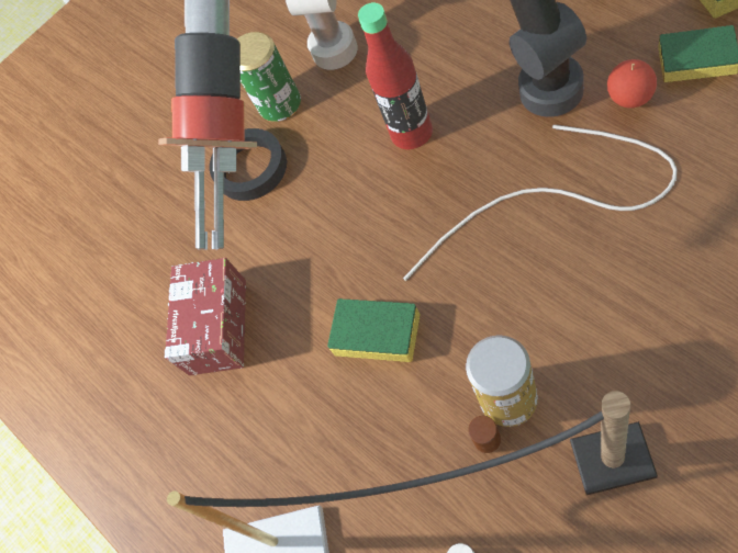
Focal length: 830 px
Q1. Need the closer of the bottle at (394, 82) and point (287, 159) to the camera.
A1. bottle at (394, 82)

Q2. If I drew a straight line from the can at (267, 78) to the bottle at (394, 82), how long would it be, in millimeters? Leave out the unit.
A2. 208

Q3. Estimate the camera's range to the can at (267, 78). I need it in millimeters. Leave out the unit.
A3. 1128

